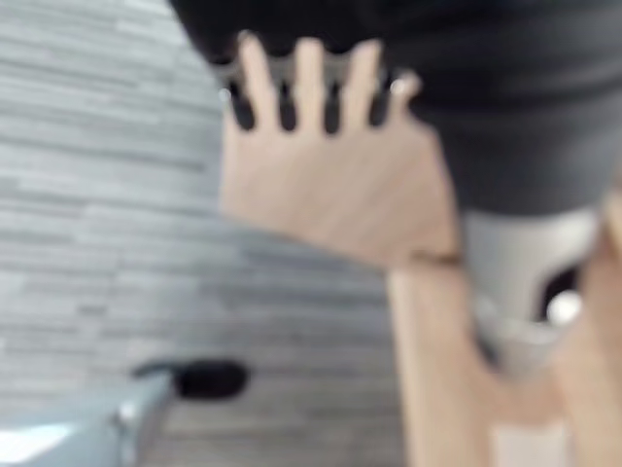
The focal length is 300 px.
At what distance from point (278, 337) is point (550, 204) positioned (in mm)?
546

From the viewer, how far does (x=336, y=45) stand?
0.234 ft

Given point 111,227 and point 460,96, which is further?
point 111,227

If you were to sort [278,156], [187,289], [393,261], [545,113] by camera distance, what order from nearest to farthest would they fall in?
[545,113], [278,156], [187,289], [393,261]

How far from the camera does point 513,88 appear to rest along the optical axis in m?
0.051

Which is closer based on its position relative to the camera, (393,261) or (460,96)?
(460,96)

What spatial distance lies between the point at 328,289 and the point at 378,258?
141mm

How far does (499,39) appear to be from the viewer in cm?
4.8

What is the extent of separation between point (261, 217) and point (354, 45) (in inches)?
20.56

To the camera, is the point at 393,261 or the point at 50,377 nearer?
the point at 50,377

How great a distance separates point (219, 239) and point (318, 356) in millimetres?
291

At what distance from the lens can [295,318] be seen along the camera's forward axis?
1.917 ft

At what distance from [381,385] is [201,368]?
0.354 metres

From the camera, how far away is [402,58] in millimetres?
61

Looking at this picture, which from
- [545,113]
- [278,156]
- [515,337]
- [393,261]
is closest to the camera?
[545,113]

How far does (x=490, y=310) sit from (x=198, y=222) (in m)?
0.541

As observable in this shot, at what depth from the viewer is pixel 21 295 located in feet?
1.467

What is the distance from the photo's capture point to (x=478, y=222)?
0.235 feet

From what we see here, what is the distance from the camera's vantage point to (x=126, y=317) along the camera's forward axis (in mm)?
488

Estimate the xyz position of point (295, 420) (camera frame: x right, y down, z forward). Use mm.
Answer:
(-41, 306, 552)

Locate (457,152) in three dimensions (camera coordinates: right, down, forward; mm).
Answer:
(30, -21, 65)

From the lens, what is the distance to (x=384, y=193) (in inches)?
17.78

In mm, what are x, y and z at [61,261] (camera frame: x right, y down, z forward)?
(-400, 14, 472)
